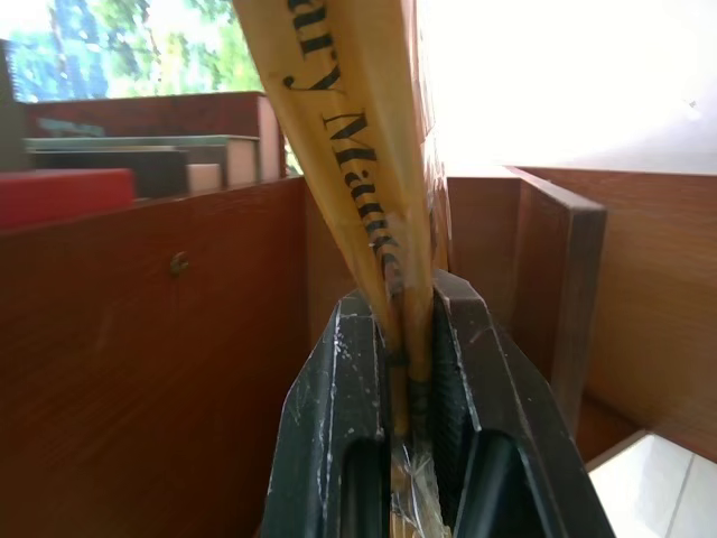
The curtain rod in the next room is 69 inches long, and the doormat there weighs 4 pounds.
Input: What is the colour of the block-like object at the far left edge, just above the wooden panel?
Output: Red.
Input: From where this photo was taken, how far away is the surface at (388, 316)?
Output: 7.2 cm
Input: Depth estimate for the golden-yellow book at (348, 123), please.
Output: 6.0 cm
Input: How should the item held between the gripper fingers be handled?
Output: Gently, to avoid creasing it.
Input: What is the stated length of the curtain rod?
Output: The curtain rod is stated to be 69 inches long.
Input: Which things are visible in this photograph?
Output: The photograph shows gripper fingers holding a thin item with printed lettering, wooden panels, several book-like objects and some foliage in the background.
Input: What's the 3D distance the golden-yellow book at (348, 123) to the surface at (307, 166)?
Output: 0.8 cm
